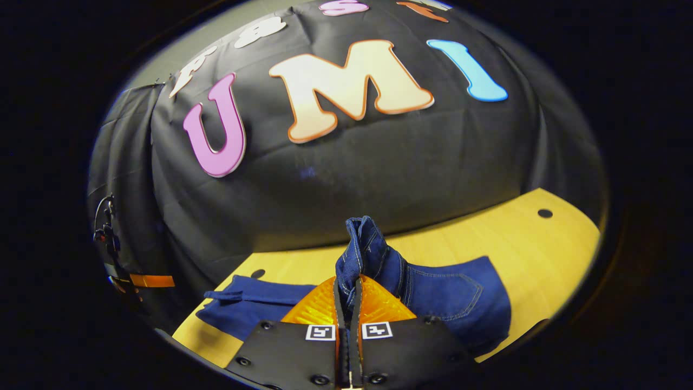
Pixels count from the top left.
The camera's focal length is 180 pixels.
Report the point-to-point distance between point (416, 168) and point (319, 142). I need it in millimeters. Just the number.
267
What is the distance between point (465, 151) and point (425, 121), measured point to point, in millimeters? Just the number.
150
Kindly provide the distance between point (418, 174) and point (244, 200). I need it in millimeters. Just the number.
562
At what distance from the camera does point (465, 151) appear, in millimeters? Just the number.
383
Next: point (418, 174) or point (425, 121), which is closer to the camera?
point (425, 121)
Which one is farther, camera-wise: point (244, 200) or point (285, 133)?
point (244, 200)
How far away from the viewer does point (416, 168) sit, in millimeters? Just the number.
426
